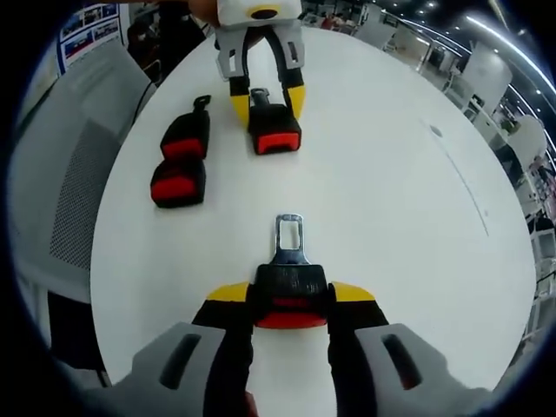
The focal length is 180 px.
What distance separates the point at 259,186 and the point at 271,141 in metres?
0.049

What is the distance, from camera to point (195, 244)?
14.6cm

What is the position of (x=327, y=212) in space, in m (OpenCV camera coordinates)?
(0.043, 0.005, 0.176)

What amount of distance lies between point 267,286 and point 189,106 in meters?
0.300

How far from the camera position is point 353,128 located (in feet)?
0.823

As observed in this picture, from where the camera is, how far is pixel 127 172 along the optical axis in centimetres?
17.4

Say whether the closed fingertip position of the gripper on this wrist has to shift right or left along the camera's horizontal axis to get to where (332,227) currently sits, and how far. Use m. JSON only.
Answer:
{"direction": "right", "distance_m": 0.042}

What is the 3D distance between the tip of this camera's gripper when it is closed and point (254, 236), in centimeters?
5.6

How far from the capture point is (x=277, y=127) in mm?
179

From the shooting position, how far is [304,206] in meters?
0.177

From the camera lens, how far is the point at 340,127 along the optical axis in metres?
0.248

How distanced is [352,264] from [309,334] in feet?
0.237

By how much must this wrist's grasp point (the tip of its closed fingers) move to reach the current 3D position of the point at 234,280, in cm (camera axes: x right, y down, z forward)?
(-4.4, -0.3, 1.1)

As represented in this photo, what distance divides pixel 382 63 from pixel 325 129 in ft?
1.780

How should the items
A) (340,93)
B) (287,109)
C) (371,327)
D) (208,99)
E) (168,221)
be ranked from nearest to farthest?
(371,327) → (168,221) → (287,109) → (208,99) → (340,93)

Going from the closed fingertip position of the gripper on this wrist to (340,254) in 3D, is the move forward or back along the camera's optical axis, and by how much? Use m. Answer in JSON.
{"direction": "forward", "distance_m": 0.031}

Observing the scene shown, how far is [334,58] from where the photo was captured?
399 mm

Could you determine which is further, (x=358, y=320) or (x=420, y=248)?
(x=420, y=248)

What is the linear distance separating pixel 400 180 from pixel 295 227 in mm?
165

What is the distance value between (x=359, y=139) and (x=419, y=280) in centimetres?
20.4

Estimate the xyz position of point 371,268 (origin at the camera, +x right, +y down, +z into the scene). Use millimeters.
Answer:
(82, 57, 152)

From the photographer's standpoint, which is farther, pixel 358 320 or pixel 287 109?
pixel 287 109

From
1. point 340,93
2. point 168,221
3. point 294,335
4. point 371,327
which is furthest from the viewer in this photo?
point 340,93

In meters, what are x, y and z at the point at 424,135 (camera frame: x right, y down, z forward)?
(0.302, -0.154, 0.288)

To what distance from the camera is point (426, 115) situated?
31.5 centimetres

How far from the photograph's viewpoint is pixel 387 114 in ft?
0.955
